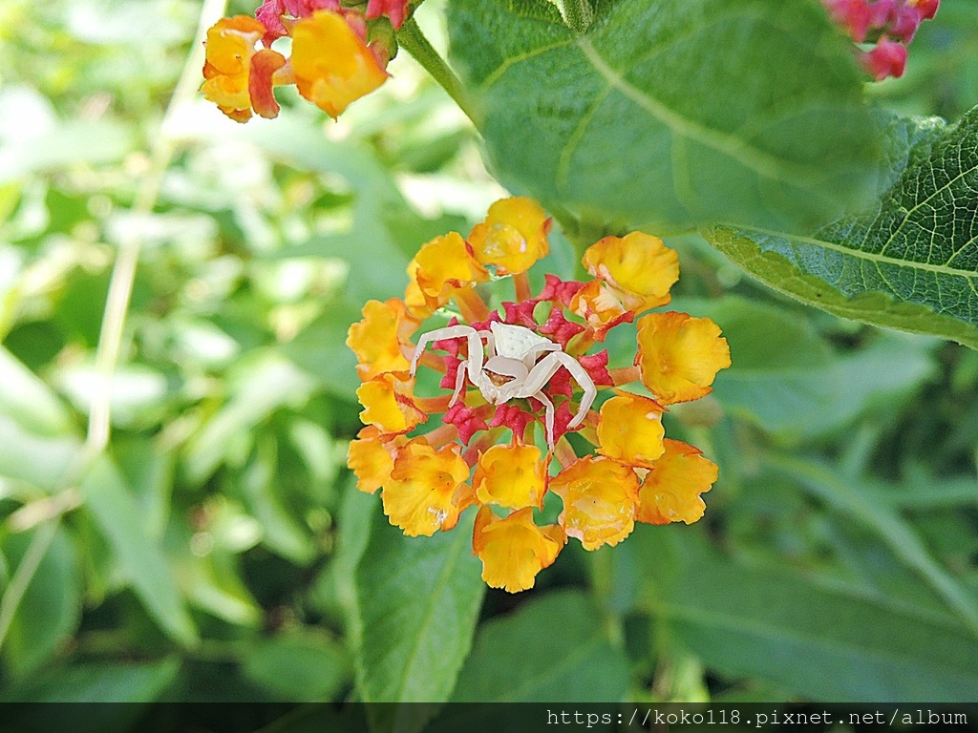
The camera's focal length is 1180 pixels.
1. Find the depth of the yellow lantana floret located at column 332, row 63. [centimeters] Round it. Return JSON.
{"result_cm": 9}
2. How far does the white crab spider located at column 513, row 366 lie from the point of view of this shot? [centimeters] Round it. Return JSON.
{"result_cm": 11}
3. From where the camera stands, is the point at column 537, row 349 or the point at column 599, row 60 closer? Return JSON.
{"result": "point at column 599, row 60"}
4. Is the point at column 748, row 98 in excess of 12 centimetres from the lens? Return JSON.
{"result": false}
5. Camera-to-point at column 532, row 138 range? [centimeters] Round it. Return JSON.
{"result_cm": 8}
